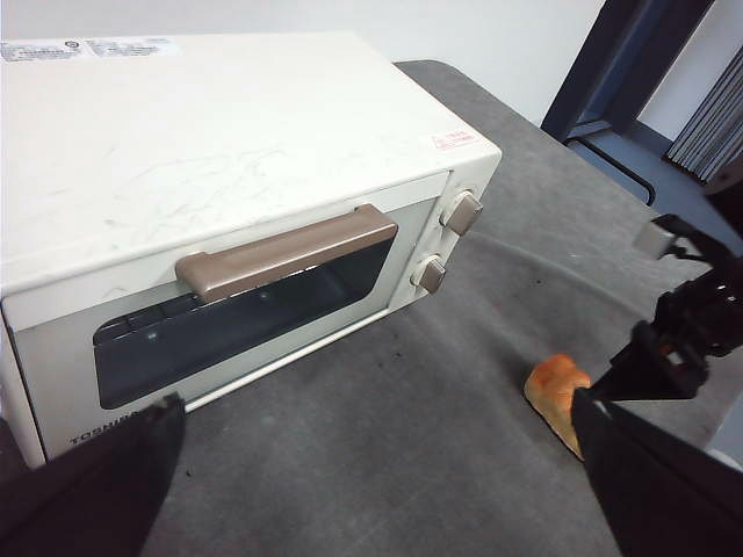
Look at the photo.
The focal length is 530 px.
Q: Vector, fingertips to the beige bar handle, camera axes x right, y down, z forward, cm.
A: (-8.0, -3.1, 13.4)
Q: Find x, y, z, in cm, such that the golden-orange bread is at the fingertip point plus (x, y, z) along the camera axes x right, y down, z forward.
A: (15.9, 7.1, 37.3)
